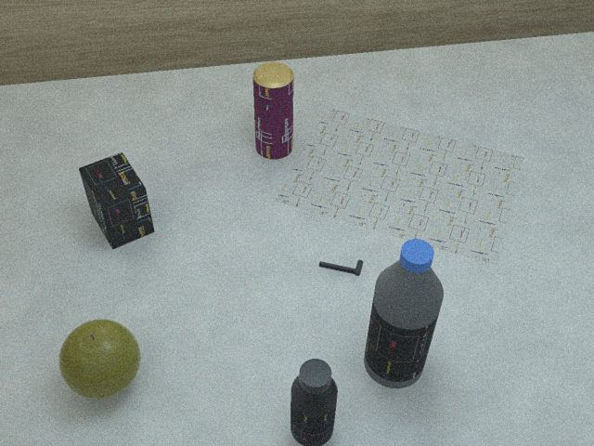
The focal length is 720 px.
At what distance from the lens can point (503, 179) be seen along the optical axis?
99.9cm

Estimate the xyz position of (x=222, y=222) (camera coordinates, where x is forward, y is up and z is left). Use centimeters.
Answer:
(94.0, 0.1, 9.7)

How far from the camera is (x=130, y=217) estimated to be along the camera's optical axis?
0.886 metres

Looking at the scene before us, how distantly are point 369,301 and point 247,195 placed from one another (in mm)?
231

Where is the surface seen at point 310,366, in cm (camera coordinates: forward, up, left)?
(67.4, -13.4, -1.3)

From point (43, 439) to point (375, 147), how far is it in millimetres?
581

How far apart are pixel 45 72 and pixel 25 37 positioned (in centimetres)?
7.1

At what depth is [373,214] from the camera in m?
0.953

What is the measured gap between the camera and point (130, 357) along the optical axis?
29.17 inches

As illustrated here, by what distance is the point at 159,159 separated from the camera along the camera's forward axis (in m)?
1.018

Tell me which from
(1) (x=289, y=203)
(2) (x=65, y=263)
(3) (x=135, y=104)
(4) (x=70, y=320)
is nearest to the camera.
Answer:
(4) (x=70, y=320)

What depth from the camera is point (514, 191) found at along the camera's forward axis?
0.984 metres

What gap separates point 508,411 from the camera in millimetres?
768

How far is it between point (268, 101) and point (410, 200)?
0.755 ft

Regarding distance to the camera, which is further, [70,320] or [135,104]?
[135,104]

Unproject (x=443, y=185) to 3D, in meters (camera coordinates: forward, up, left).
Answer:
(0.990, 0.052, -0.200)

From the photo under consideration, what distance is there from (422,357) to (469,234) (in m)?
0.237

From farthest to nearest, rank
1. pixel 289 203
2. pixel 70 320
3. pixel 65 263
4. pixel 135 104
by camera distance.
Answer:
pixel 135 104 → pixel 289 203 → pixel 65 263 → pixel 70 320

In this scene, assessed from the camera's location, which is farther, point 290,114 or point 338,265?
point 290,114

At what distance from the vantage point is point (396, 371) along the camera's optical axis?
75.7 centimetres

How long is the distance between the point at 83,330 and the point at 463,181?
0.542 metres

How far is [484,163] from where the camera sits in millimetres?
1021
